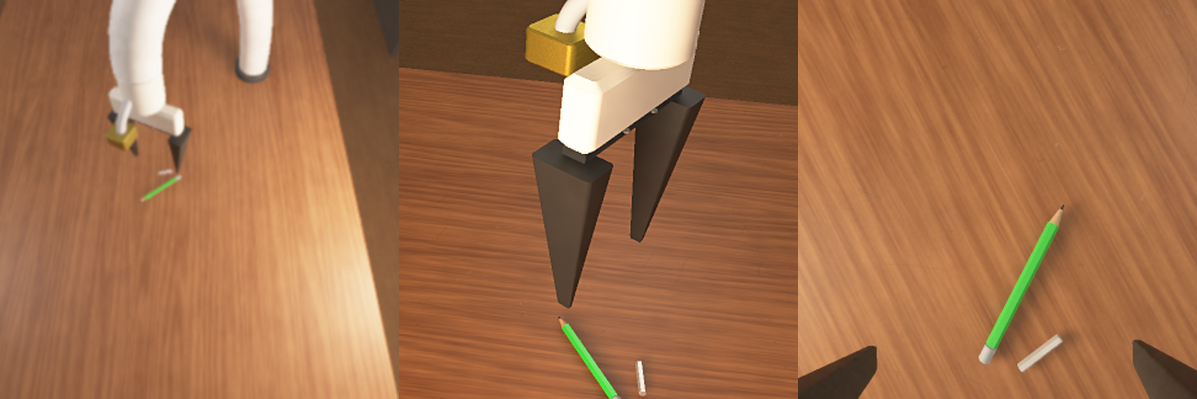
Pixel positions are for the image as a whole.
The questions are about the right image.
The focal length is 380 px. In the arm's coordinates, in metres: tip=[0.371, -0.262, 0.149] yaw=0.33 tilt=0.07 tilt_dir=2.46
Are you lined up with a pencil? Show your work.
Pencil: at (1021, 288)
Spot straight below the gripper: (1020, 296)
Gap right in the picture ≈ 0.001 m
Gap up in the picture ≈ 0.005 m
Picture right, in the arm's axes = (cos(yaw), sin(yaw)) = (cos(0.33), sin(0.33)) = (0.946, 0.324)
Picture up, in the arm's axes = (-sin(yaw), cos(yaw)) = (-0.324, 0.946)
Move = gap right * picture right + gap up * picture up = 0.001 * (0.946, 0.324) + 0.005 * (-0.324, 0.946) = (-0.001, 0.005) m
Target = tip + move = (0.371, -0.262) + (-0.001, 0.005) = (0.370, -0.257) m
Distance to move = sqrt((-0.001)^2 + 0.005^2) = 0.005 m
Lined up (within 0.02 m)? 0.005 < 0.02, so yes
